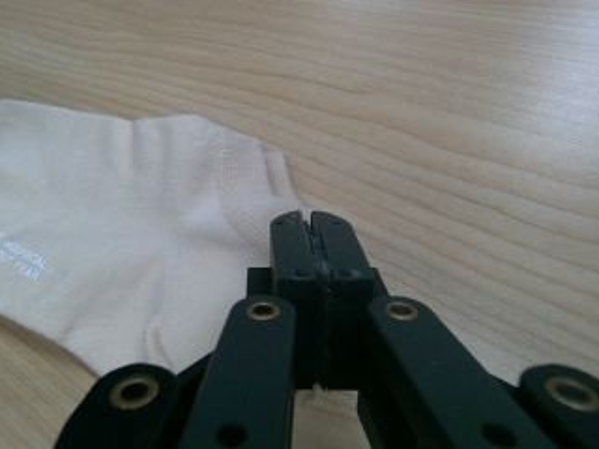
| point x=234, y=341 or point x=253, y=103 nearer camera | Point x=234, y=341 |
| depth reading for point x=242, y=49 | 20.4 centimeters |
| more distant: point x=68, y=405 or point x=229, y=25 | Point x=229, y=25 |
